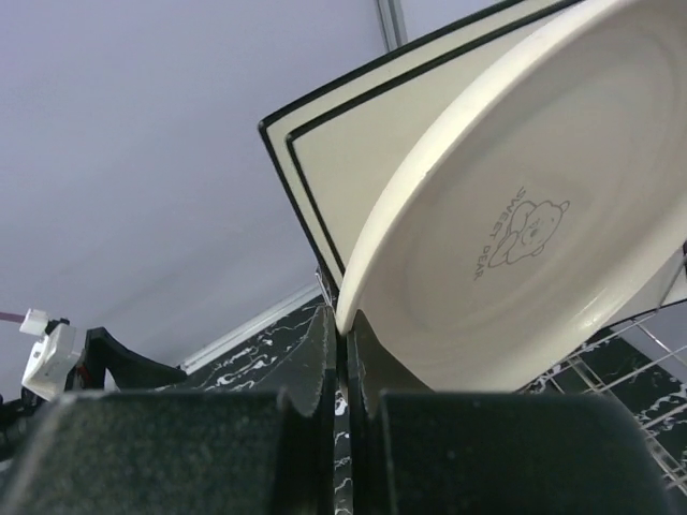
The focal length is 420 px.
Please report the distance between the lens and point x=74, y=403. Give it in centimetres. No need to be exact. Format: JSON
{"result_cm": 3}
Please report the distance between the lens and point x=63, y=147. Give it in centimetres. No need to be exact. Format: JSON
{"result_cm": 59}
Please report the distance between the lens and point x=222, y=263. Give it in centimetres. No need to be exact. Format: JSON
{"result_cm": 82}
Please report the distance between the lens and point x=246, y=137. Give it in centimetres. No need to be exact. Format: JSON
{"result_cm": 70}
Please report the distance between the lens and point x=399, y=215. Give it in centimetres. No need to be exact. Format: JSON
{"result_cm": 10}
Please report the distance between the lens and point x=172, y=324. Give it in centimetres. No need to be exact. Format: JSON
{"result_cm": 85}
